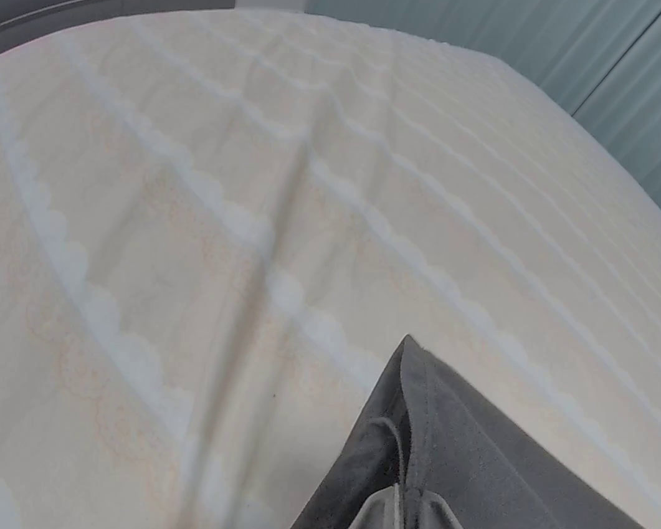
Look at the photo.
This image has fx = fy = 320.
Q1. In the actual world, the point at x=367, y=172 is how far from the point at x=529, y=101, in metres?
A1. 0.753

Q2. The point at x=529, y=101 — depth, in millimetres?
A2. 701

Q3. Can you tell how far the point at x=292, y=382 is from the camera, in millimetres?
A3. 127

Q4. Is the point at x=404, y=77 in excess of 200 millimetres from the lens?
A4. Yes

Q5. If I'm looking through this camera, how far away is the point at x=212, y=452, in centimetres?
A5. 10.2

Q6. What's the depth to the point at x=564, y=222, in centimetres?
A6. 30.8

